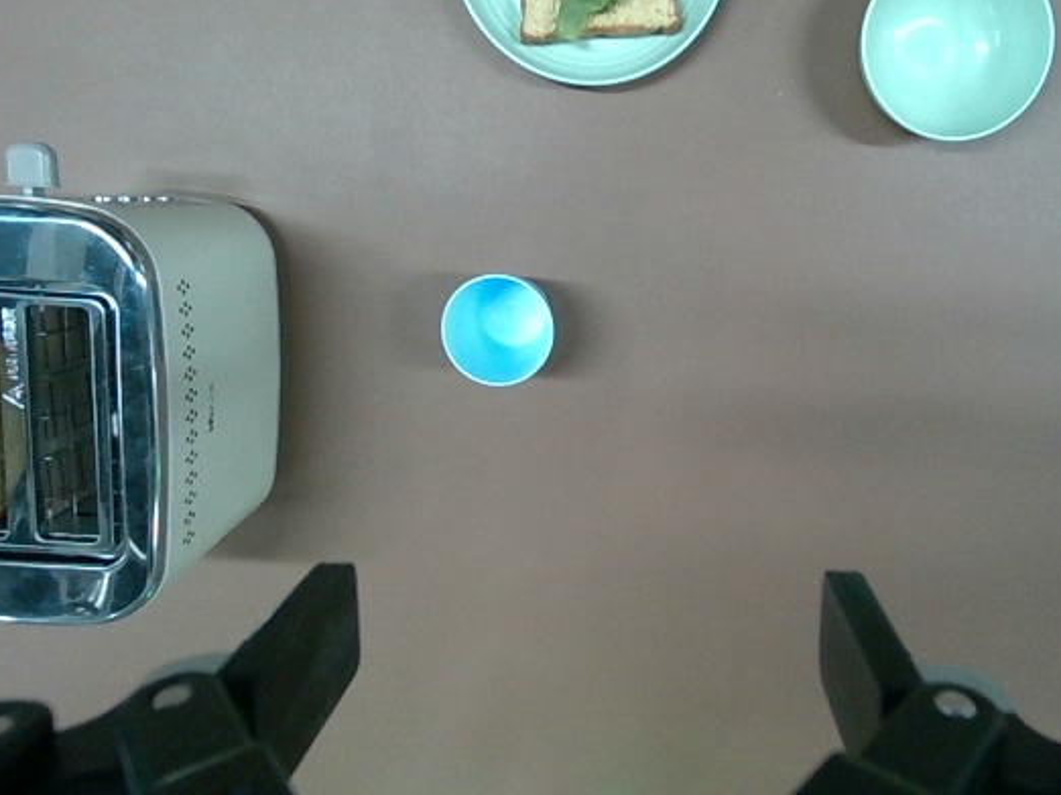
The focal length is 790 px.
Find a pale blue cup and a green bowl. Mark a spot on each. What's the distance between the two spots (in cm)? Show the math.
Pale blue cup: pixel (496, 326), depth ≈ 61.3 cm
Green bowl: pixel (956, 33), depth ≈ 57.6 cm
Gap in the image plane ≈ 40.6 cm
Depth gap = 61.3 - 57.6 = 3.7 cm
Straight-line distance = sqrt(gap in the image plane^2 + depth gap^2) = sqrt(40.6^2 + 3.7^2) = 40.8 cm
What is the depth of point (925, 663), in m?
0.671
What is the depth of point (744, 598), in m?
0.659
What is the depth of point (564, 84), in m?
0.591
